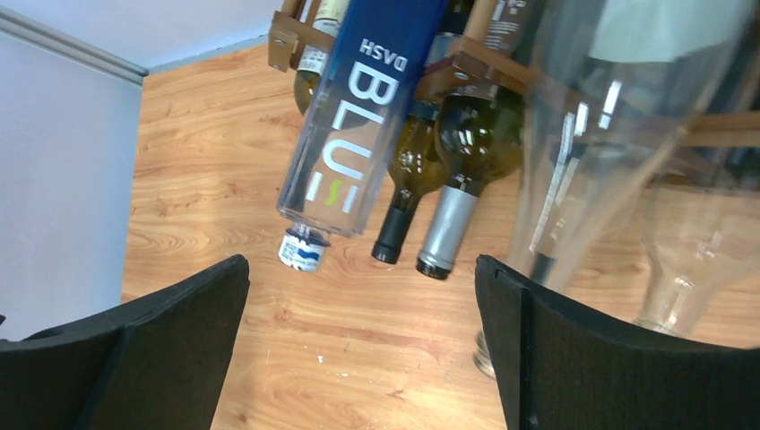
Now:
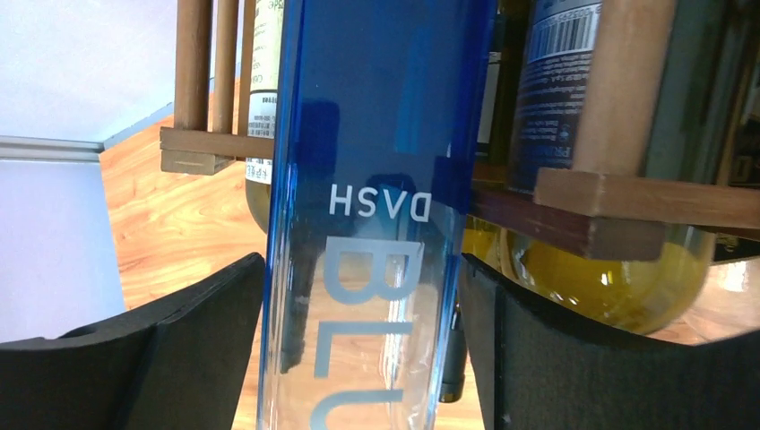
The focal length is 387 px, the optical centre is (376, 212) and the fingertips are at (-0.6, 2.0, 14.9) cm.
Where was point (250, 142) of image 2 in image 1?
[317, 32]
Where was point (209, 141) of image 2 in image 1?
[297, 24]
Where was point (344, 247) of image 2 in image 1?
[362, 69]
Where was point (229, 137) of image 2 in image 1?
[307, 26]
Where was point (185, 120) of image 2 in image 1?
[288, 11]
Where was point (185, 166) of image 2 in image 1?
[280, 34]
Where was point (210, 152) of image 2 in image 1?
[295, 31]
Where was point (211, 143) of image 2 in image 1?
[298, 26]
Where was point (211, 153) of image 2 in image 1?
[296, 32]
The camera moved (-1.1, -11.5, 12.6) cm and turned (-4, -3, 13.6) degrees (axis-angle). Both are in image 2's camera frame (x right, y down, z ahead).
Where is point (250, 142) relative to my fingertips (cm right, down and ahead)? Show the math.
In image 1: (317, 32)
Lens distortion: small
Corrected for the turn = (317, 32) rotated by (4, 3, -13.6) degrees = (291, 17)
Disparity in y = 17 - 142 = -125 px
Pixels from centre = 17 - 212 = -195 px
Depth = (focal length × move down - pixels from centre × move ahead) / disparity = (387 × (-11.5) - (-195) × 12.6) / (-125) = (-4450.5 - (-2457)) / (-125) = -1993.5 / (-125) = 15.9 cm
Right of the camera = (x - centre x) × depth / focal length = (250 - 376) × 15.9 / 387 = -5.2 cm
Down from the camera = (y - centre y) × depth / focal length = (142 - 212) × 15.9 / 387 = -2.9 cm
Offset = (right, down, depth) - fingertips = (-5.2, -2.9, 15.9) - (-0.6, 2.0, 14.9) = (-4.6, -4.9, 1.0) cm
Would closing now pinch that exact spot? no
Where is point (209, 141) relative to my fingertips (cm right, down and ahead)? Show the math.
In image 1: (297, 24)
Lens distortion: small
Corrected for the turn = (297, 24) rotated by (4, 3, -13.6) degrees = (269, 15)
Disparity in y = 15 - 141 = -126 px
Pixels from centre = 15 - 212 = -197 px
Depth = (focal length × move down - pixels from centre × move ahead) / disparity = (387 × (-11.5) - (-197) × 12.6) / (-126) = (-4450.5 - (-2482.2)) / (-126) = -1968.3 / (-126) = 15.6 cm
Right of the camera = (x - centre x) × depth / focal length = (209 - 376) × 15.6 / 387 = -6.7 cm
Down from the camera = (y - centre y) × depth / focal length = (141 - 212) × 15.6 / 387 = -2.9 cm
Offset = (right, down, depth) - fingertips = (-6.7, -2.9, 15.6) - (-0.6, 2.0, 14.9) = (-6.1, -4.9, 0.7) cm
Would closing now pinch that exact spot? no
